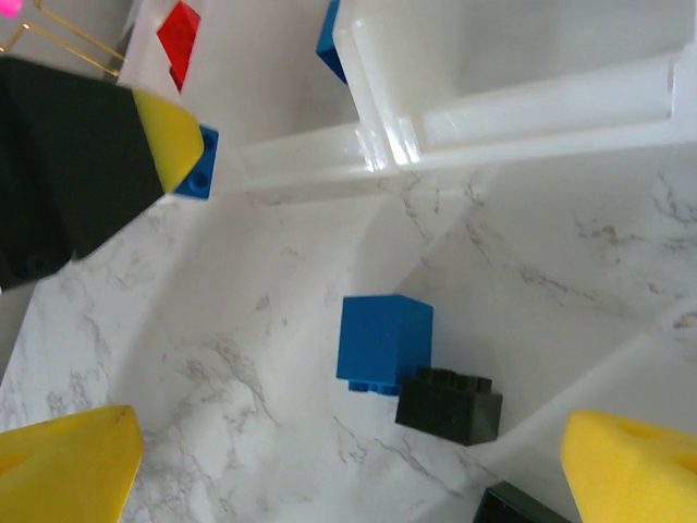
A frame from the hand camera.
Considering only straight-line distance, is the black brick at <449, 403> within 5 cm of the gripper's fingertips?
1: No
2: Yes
1
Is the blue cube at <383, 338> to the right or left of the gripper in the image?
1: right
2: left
1
